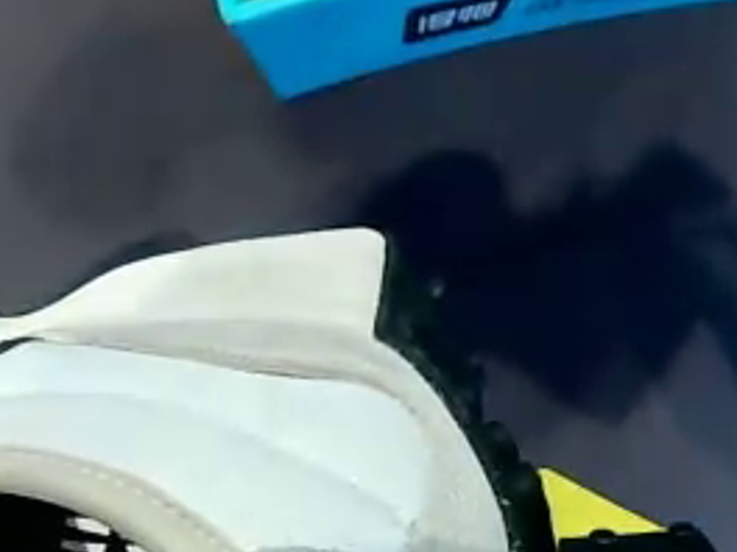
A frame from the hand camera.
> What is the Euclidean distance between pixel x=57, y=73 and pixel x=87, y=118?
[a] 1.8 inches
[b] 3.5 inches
a
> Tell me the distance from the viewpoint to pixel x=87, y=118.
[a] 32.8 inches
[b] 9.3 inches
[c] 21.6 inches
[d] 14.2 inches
d
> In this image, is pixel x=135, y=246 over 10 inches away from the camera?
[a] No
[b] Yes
b
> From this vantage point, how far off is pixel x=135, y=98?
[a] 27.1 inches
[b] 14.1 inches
b
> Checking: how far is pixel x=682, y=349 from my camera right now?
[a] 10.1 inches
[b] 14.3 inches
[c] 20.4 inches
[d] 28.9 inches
b
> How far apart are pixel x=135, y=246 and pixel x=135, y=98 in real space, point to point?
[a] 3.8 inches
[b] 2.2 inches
a
